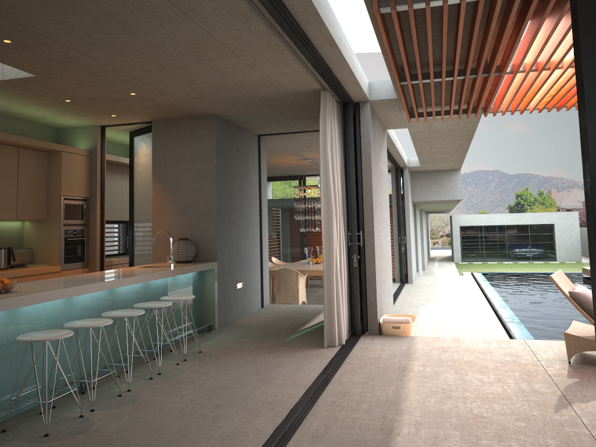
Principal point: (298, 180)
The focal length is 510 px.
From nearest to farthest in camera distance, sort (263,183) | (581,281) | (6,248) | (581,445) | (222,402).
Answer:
1. (581,445)
2. (222,402)
3. (6,248)
4. (263,183)
5. (581,281)

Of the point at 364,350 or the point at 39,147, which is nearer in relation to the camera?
the point at 364,350

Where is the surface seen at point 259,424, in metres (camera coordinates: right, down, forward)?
(-0.27, 1.69, 3.56)

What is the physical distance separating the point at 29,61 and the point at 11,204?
8.25 ft

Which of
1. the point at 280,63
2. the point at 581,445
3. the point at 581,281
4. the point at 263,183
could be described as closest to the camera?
the point at 581,445

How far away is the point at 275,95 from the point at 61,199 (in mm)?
3352

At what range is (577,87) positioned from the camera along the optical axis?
2420mm

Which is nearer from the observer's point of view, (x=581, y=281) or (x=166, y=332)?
(x=166, y=332)

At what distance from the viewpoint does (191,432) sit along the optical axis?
343 cm

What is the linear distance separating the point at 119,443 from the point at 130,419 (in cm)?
40

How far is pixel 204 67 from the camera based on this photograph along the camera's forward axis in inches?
201

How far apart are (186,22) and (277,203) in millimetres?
12504

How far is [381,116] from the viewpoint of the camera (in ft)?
25.0

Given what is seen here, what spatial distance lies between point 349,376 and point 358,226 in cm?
238

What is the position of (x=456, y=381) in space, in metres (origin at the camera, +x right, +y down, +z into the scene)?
(1.37, 1.74, 4.45)

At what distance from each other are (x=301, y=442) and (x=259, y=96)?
4.09 meters

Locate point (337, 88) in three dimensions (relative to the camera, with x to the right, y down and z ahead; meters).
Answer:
(0.45, -1.06, 5.90)

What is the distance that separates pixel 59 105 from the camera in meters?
6.47

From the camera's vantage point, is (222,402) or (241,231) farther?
(241,231)

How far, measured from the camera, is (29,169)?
22.5 feet

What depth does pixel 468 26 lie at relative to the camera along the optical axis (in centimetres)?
422

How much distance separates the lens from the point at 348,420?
3.63 m

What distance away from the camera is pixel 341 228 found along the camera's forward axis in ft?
20.6
